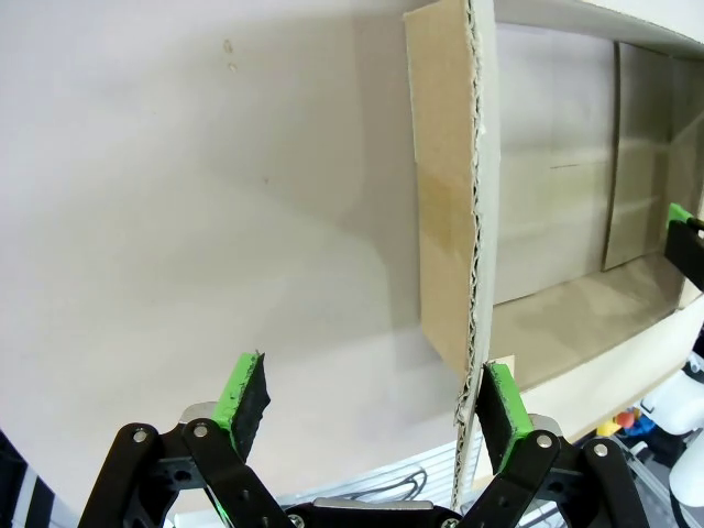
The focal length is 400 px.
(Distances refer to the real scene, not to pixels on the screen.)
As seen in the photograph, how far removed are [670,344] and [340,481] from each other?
0.395 metres

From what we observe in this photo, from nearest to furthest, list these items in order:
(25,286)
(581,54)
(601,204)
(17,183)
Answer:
(17,183), (25,286), (581,54), (601,204)

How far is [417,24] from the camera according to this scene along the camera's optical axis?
213 millimetres

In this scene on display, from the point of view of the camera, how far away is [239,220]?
10.30 inches

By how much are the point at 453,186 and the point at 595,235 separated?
0.759ft

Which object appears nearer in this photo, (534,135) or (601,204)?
(534,135)

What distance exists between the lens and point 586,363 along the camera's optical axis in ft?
0.890

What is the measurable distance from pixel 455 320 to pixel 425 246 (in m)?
0.063

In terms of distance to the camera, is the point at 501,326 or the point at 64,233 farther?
the point at 501,326

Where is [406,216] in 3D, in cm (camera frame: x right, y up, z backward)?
(4.0, 4.0, -29.5)

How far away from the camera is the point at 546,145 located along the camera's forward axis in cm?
29.7

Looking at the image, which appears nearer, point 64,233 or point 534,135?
point 64,233

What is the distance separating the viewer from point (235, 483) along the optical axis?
0.075 m

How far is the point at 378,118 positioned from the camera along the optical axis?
258 millimetres

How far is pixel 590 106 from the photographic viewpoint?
292 millimetres

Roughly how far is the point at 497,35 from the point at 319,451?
0.405 meters

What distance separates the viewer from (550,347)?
0.953ft

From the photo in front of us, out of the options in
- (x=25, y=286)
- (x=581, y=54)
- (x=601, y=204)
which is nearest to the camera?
(x=25, y=286)

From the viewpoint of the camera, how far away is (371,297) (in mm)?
315

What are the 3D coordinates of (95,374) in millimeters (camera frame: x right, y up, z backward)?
(-213, -87, -276)

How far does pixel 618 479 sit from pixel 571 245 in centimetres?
32.5

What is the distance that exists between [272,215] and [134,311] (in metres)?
0.127

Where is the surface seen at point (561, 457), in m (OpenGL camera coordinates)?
(0.056, -0.050, -0.088)
